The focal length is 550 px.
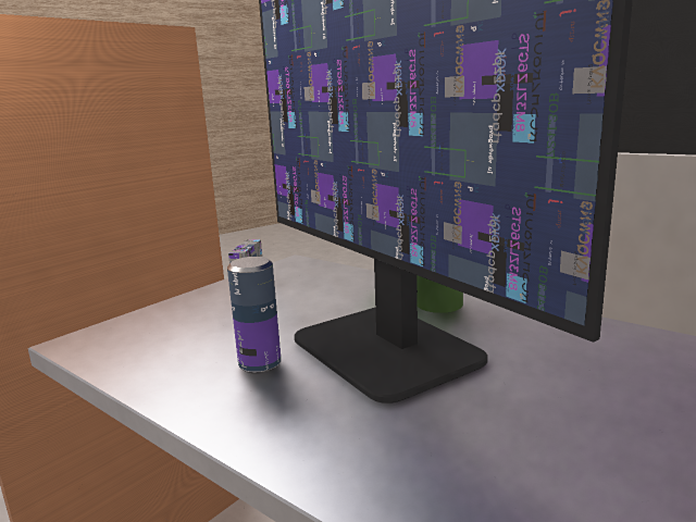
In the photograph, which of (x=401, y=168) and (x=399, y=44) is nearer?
(x=399, y=44)

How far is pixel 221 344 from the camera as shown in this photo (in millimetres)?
749

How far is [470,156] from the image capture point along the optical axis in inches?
20.14

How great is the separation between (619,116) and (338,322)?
47.6 cm

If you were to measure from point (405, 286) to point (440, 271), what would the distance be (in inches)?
3.72

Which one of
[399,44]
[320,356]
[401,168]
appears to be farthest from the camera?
[320,356]

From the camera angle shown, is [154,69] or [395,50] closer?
[395,50]

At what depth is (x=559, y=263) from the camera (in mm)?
451

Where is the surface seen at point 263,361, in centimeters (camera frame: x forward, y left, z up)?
(65.8, 10.0, -12.0)

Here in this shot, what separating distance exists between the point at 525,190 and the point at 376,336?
1.068ft

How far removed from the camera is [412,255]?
61.5cm

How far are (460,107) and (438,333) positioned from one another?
0.323 m

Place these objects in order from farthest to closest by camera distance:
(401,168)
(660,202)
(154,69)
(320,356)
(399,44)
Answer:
(154,69), (660,202), (320,356), (401,168), (399,44)

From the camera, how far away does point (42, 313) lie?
1.034 m

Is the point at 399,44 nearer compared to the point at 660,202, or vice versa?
the point at 399,44

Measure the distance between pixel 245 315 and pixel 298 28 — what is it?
0.385m

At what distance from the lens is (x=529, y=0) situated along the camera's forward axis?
42.7 centimetres

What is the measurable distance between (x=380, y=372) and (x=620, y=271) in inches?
24.41

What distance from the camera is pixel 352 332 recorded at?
743mm

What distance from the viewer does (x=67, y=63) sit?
3.284ft

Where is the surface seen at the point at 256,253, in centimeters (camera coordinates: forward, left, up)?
(95.7, 15.9, 1.2)

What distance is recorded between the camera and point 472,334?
743 millimetres

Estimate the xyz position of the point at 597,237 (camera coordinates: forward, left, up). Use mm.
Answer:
(417, -189, 18)
